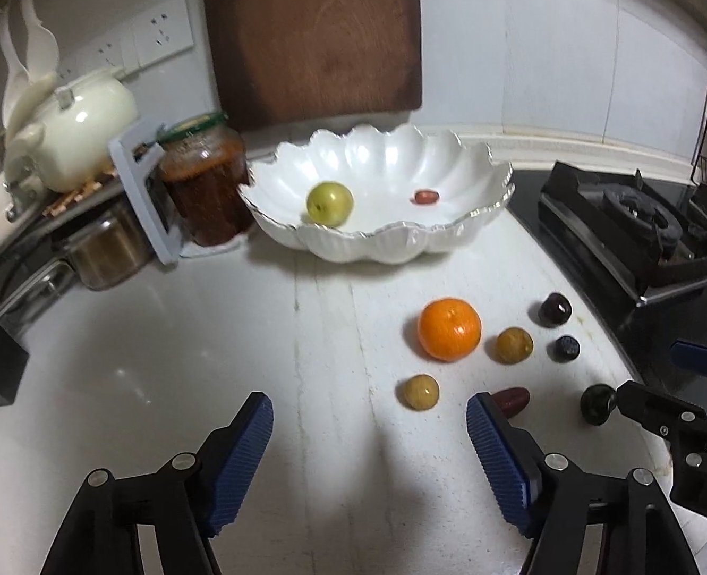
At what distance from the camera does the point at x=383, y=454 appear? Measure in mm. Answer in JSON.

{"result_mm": 179}

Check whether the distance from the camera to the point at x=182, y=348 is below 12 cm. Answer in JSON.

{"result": false}

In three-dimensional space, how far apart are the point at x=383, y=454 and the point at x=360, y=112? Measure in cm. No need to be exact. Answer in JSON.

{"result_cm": 40}

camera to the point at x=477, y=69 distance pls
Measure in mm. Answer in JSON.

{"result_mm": 388}

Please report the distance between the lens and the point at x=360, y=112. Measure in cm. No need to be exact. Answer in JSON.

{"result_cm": 40}

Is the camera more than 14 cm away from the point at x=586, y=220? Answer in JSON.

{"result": true}

